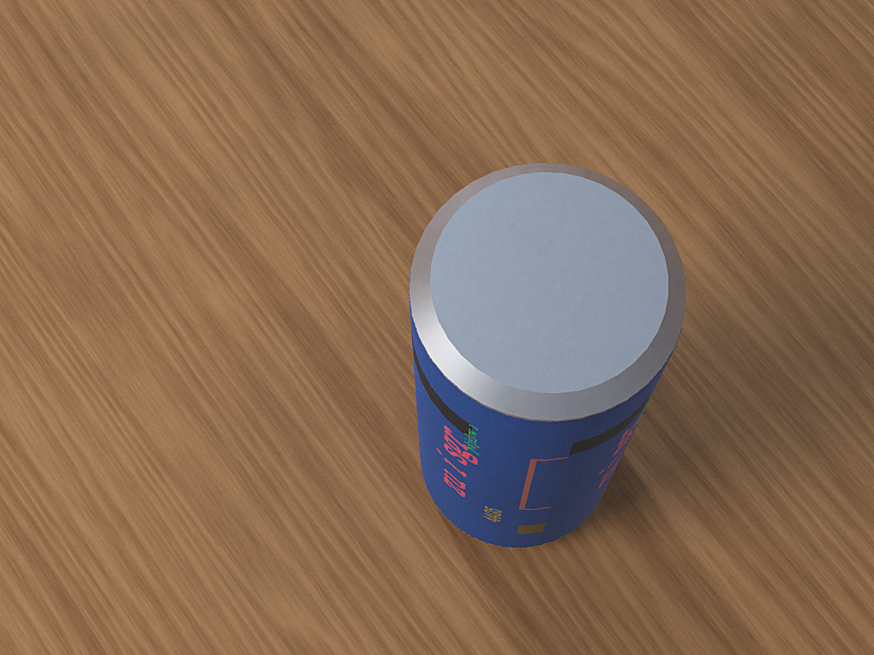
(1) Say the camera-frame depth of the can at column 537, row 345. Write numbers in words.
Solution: Twenty-five centimetres
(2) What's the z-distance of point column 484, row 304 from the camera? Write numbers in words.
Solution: Twenty-six centimetres
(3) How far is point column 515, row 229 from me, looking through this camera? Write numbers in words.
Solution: Twenty-six centimetres
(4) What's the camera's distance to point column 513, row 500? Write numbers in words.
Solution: Thirty-two centimetres
